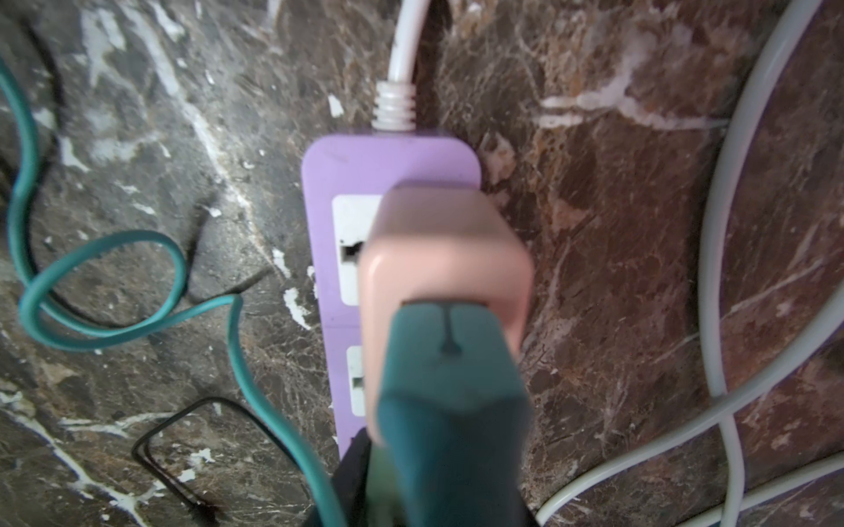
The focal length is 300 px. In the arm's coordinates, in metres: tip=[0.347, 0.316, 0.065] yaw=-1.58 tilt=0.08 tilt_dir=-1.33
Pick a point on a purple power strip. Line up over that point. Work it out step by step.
Purple power strip: at (347, 163)
Going straight down, the gripper lands at: (412, 336)
Error right in the picture ≈ -0.019 m
Error up in the picture ≈ 0.077 m
Picture right, in the arm's axes = (cos(yaw), sin(yaw)) = (cos(-1.58), sin(-1.58)) = (-0.009, -1.000)
Picture up, in the arm's axes = (-sin(yaw), cos(yaw)) = (1.000, -0.009)
Move = error right · picture right + error up · picture up = -0.019 · (-0.009, -1.000) + 0.077 · (1.000, -0.009) = (0.077, 0.018) m
New position = tip + move = (0.347, 0.316) + (0.077, 0.018) = (0.424, 0.334) m
Length of the move = √(0.077² + 0.018²) = 0.079 m
Lined up before moving (within 0.02 m)? 0.079 ≥ 0.02, so no
